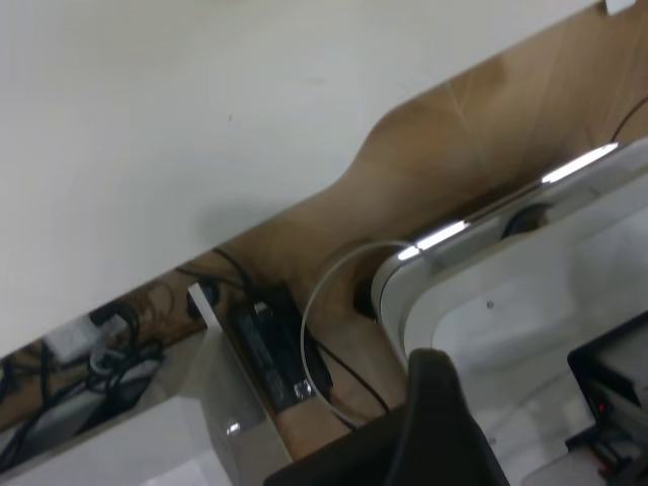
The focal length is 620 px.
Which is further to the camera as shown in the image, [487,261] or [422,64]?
[487,261]

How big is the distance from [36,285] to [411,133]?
906 millimetres

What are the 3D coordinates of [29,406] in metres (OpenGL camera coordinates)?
(-0.547, -0.284, -1.139)

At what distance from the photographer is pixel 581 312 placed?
2.473 ft

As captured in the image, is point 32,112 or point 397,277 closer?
point 32,112

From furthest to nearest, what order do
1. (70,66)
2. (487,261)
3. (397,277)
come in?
(397,277) → (487,261) → (70,66)

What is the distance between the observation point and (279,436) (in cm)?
126.9

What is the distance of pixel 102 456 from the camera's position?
74.4 cm

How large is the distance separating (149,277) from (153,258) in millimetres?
13

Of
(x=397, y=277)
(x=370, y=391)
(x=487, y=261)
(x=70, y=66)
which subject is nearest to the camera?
(x=70, y=66)

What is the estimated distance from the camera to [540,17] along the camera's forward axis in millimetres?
391

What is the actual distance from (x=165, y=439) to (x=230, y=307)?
459 mm

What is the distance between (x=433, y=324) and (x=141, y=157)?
45.4cm

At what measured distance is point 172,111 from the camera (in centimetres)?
37.8

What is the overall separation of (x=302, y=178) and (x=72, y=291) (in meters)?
0.158

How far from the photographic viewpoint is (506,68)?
118.4 cm

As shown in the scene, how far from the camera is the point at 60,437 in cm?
96.5

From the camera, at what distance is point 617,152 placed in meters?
1.044

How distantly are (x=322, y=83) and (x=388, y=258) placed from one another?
2.737 ft

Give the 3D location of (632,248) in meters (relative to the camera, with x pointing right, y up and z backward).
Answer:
(0.362, 0.002, -0.753)

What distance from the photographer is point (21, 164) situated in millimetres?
373

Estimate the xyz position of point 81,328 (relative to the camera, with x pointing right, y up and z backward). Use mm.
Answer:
(-423, -133, -1060)
